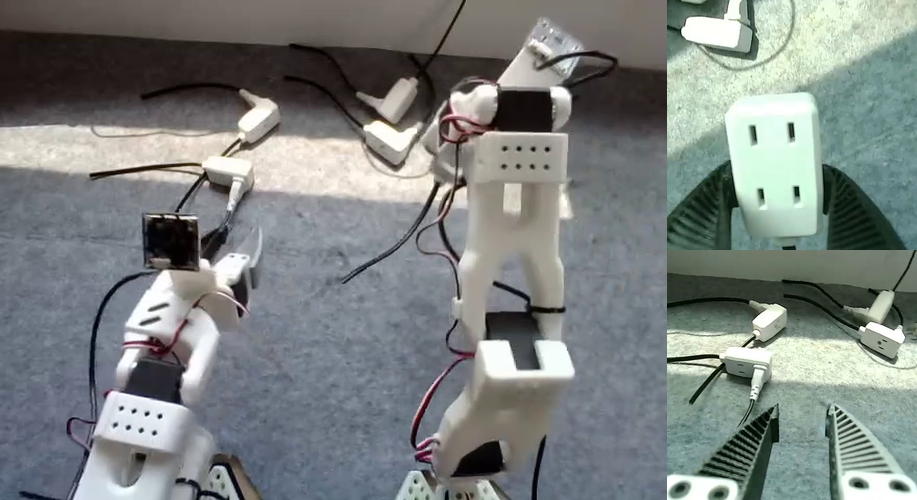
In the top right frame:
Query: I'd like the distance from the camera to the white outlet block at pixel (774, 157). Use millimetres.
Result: 106
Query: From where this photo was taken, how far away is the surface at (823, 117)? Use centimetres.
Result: 25.8
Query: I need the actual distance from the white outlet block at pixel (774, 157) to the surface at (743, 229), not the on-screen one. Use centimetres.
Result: 21.0
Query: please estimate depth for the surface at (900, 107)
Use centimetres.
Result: 24.3
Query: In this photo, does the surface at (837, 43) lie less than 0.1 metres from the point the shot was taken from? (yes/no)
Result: no
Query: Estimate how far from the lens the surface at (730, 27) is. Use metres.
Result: 0.236
